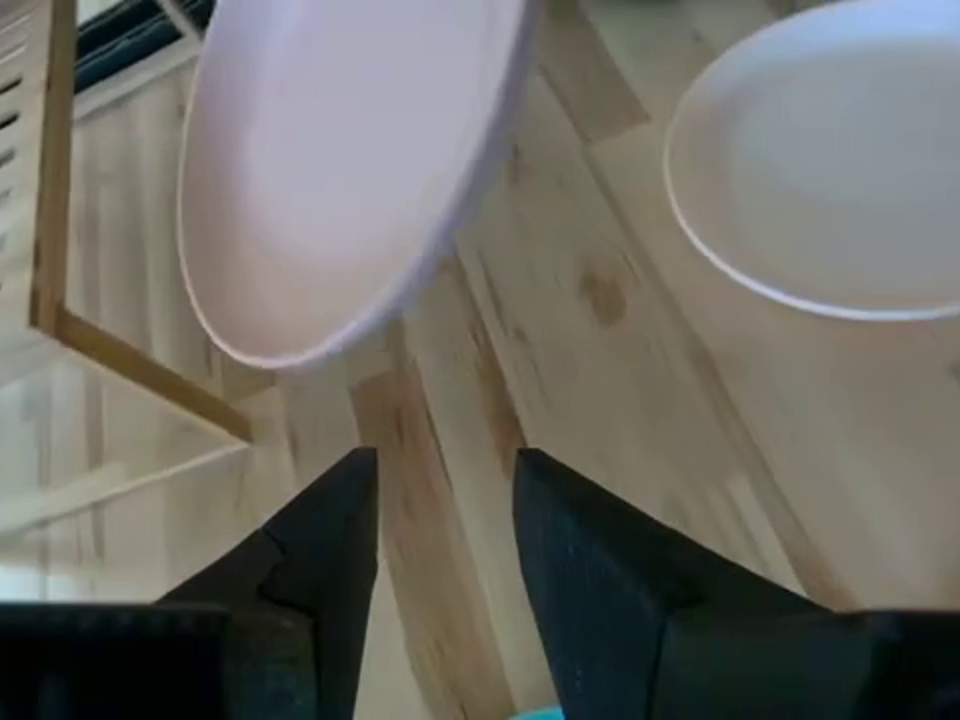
Am I, at my fingertips, closer than 400 millimetres to the pink plate at pixel (353, 109)? Answer in JSON. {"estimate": true}
